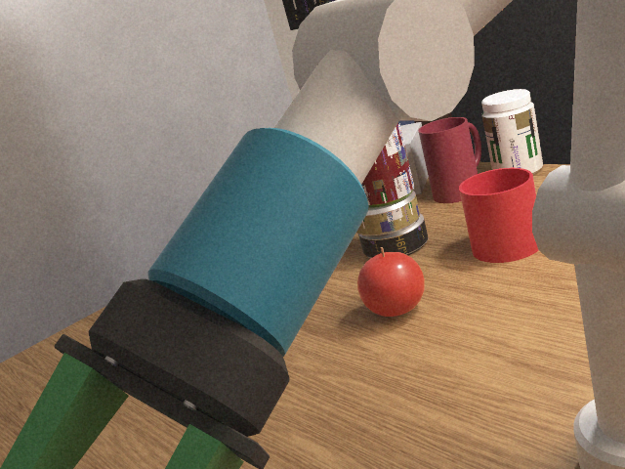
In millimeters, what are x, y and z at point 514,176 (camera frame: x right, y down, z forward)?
(233, -67, 791)

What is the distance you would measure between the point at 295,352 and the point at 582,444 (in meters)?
0.33

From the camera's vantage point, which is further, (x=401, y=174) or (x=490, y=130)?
(x=490, y=130)

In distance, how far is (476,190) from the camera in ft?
2.64

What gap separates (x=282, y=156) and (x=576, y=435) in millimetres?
301

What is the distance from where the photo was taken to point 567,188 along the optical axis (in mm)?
380

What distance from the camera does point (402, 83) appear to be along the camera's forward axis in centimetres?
28.8

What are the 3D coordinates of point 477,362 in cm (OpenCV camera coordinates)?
(14.4, 11.2, 60.0)

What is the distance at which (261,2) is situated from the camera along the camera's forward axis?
1.34 meters

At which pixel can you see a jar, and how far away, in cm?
[512,131], 95.2 cm

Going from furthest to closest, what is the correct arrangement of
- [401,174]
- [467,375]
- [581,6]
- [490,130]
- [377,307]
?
[490,130] → [401,174] → [377,307] → [467,375] → [581,6]

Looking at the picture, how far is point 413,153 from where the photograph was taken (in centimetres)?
101.9

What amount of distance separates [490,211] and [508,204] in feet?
0.07

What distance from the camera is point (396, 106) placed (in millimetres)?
289

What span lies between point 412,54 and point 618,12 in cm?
13.2

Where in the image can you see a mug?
[500, 214]

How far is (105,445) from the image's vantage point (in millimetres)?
644

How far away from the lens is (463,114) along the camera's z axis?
1.39 metres

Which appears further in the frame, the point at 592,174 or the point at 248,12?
the point at 248,12
